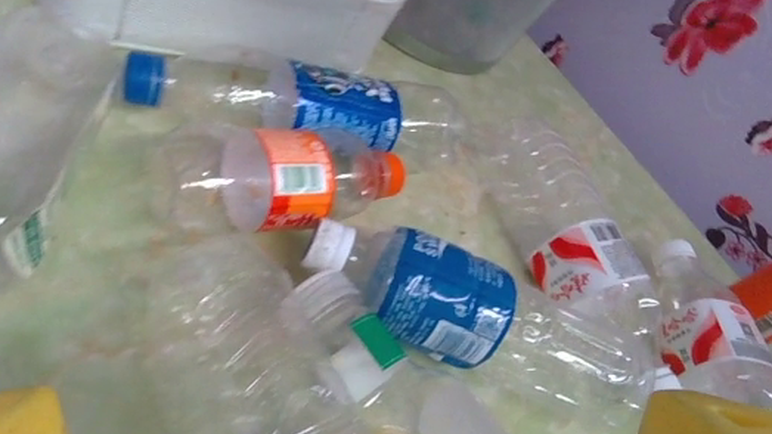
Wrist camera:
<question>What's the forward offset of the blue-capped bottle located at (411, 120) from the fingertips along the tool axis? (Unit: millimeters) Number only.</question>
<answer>305</answer>
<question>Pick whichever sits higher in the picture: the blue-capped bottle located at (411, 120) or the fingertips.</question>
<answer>the blue-capped bottle located at (411, 120)</answer>
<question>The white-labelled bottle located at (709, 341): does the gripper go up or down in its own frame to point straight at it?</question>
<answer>down</answer>
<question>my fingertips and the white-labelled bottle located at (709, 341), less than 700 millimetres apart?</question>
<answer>yep</answer>
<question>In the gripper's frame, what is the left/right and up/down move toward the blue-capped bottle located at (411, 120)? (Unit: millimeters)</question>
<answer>right by 39, then down by 72</answer>
